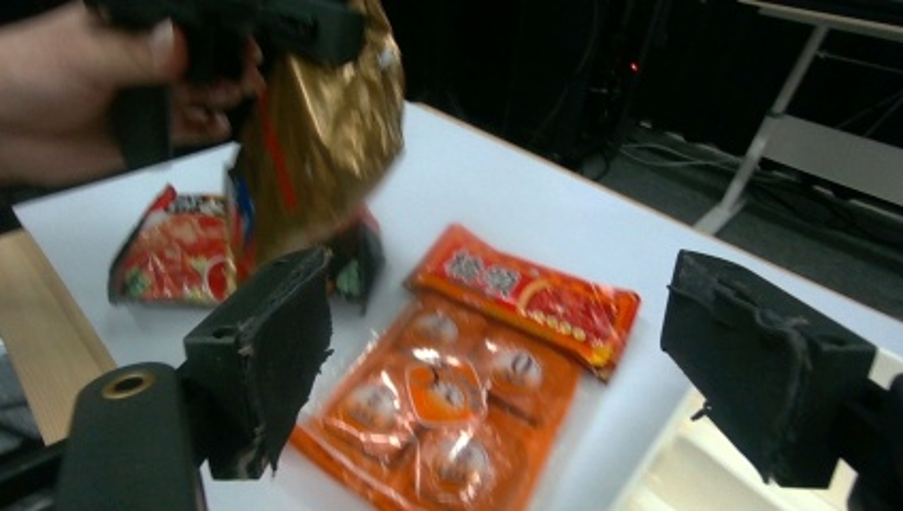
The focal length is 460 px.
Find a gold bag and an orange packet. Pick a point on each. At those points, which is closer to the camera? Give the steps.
Gold bag: pixel (320, 141), depth ≈ 20.4 cm
Orange packet: pixel (578, 314), depth ≈ 38.1 cm
Compare the depths: 20.4 < 38.1
Closer to the camera: gold bag
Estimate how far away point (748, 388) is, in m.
0.072
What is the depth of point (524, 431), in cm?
29.6
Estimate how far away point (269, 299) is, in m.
0.074
